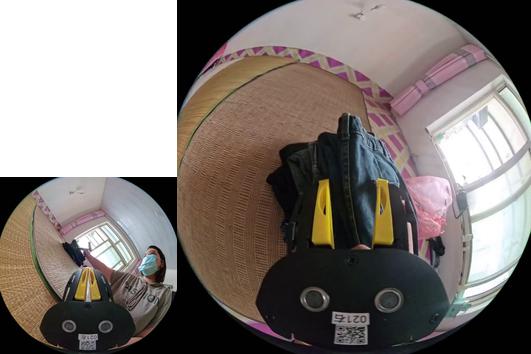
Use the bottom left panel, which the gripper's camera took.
Compute the depth of the spot at pixel [123, 260] in camera coordinates. Use m.
2.07
The spot at pixel [130, 271] or the spot at pixel [80, 265]: which one is farther away from the camera?
spot at pixel [130, 271]
Say the depth of the spot at pixel [103, 231]. Use m.
1.97
Tell me the distance from the viewpoint to the spot at pixel [103, 226]. Use m.
2.03
Does the spot at pixel [101, 242] sit beyond the 1 meter mark from the camera?
Yes.
need distance the spot at pixel [123, 260] to the spot at pixel [101, 242]
Use m.
1.29
